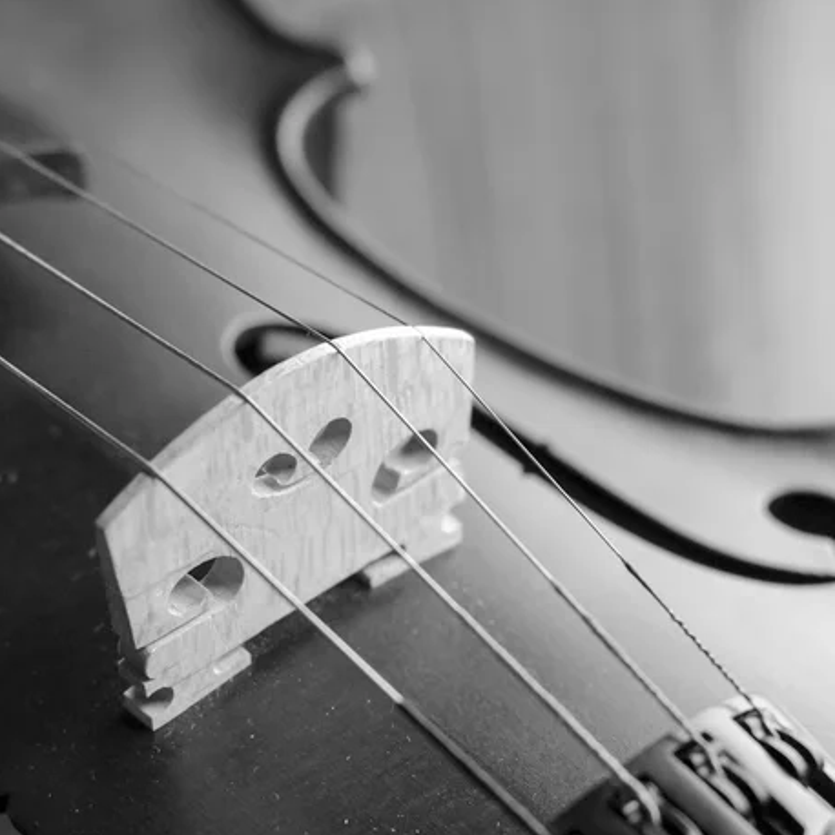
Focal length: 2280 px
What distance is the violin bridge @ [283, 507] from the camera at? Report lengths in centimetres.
About 20.1 cm

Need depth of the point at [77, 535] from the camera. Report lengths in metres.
About 0.221 m

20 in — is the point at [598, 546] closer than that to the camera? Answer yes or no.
Yes

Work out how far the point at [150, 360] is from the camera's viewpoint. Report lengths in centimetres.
About 24.1 cm

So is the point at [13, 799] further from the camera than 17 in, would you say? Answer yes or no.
No

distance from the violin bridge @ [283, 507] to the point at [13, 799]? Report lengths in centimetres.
About 3.5 cm

